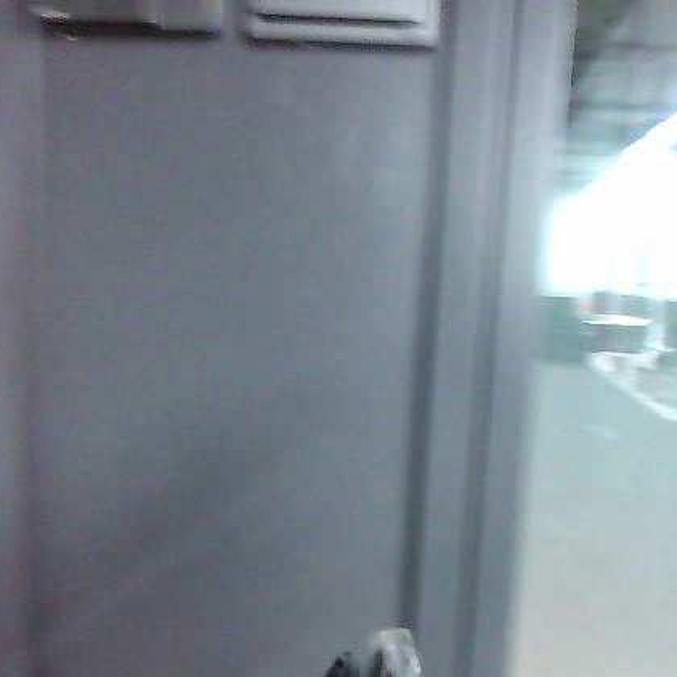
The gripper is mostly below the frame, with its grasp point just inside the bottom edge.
Q1. Fingertips to the paler white square switch plate near (381, 28): how far? [cm]
A1. About 31.8 centimeters from the paler white square switch plate near (381, 28).

